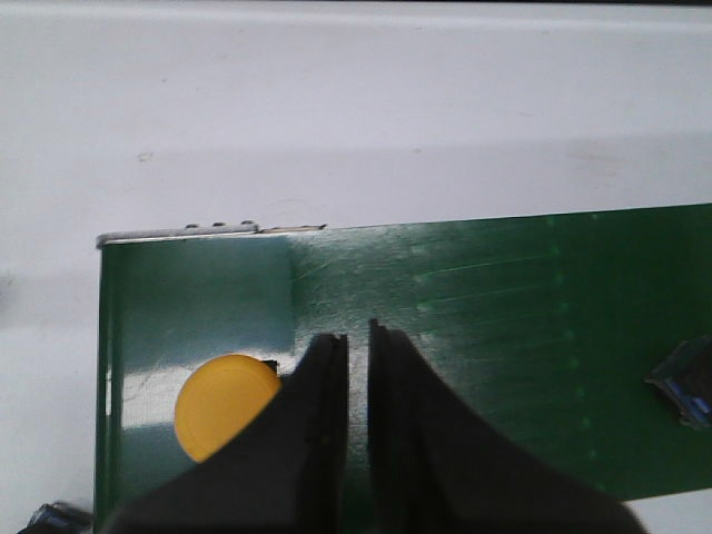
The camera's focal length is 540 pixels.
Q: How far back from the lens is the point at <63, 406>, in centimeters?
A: 31.3 centimeters from the camera.
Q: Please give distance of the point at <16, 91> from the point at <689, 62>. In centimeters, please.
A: Just about 47.2 centimeters.
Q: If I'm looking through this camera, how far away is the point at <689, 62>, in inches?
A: Looks like 16.2 inches.
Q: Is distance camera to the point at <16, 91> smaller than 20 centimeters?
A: No.
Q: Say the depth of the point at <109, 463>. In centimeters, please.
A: 24.7 centimeters or so.
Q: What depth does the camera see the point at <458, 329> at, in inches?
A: Close to 10.9 inches.
